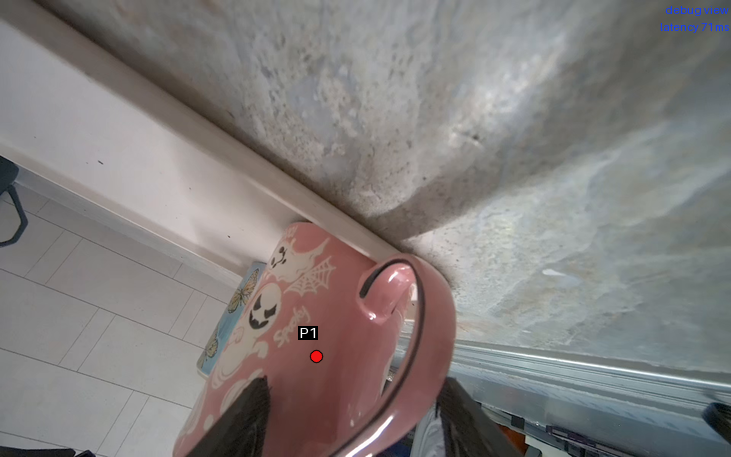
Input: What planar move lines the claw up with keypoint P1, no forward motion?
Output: Left 13 mm, then up 4 mm
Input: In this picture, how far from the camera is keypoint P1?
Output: 104 mm
